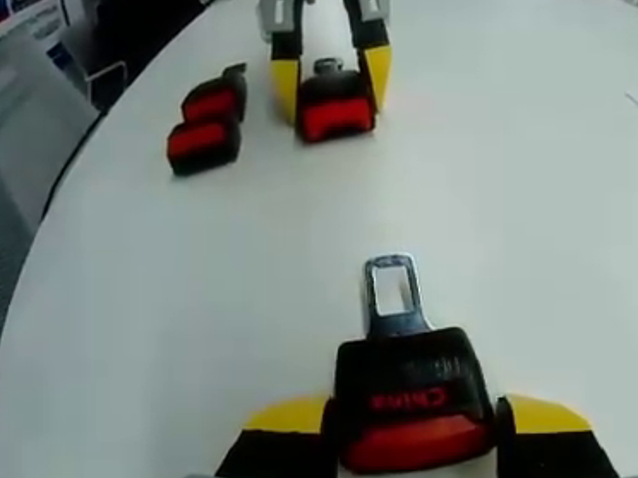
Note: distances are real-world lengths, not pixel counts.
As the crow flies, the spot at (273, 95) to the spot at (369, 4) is 4.8 inches.
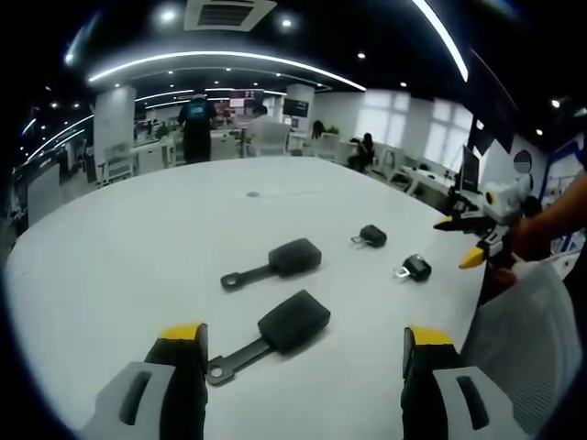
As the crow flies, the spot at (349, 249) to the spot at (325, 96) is 265.0 inches.
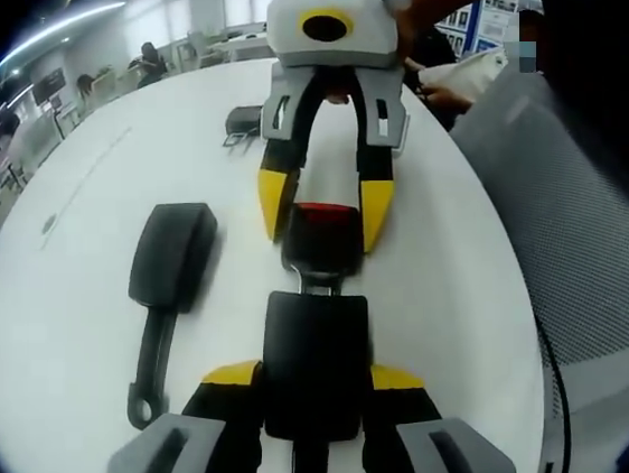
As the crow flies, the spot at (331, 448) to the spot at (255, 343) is 3.0 inches.
